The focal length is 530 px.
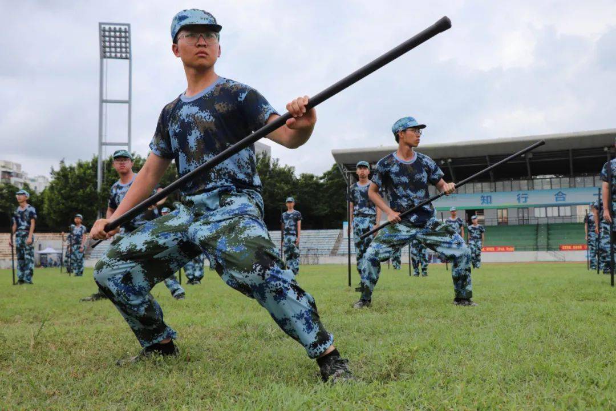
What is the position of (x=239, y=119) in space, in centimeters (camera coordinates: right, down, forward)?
(-42, -52, 322)

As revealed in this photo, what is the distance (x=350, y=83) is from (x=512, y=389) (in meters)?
1.72

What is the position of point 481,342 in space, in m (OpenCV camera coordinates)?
(1.21, 0.95, 3.70)

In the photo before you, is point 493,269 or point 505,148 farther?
point 505,148

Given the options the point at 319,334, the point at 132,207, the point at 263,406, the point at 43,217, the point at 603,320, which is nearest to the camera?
the point at 263,406

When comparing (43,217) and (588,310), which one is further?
(43,217)

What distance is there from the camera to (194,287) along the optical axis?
10.6 metres

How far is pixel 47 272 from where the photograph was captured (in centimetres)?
2423

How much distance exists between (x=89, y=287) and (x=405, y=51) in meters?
10.6

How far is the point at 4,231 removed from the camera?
56812 mm

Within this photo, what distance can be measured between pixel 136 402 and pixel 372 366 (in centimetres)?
134

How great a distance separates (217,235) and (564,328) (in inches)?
113

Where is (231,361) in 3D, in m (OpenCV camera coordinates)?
(-0.49, 1.00, 3.42)

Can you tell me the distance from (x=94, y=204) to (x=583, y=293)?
44067 mm

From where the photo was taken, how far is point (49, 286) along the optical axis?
1224 cm

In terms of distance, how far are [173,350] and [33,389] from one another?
0.95 metres

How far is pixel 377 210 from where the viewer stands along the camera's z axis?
9734 mm

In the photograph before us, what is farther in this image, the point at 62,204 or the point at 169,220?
the point at 62,204

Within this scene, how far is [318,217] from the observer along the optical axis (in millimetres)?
53969

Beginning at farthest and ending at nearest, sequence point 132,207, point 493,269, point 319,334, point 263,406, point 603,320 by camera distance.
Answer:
point 493,269, point 603,320, point 132,207, point 319,334, point 263,406

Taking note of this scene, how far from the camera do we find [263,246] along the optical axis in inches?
113

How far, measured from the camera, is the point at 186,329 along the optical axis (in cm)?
484

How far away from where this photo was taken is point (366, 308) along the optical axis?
19.9 feet
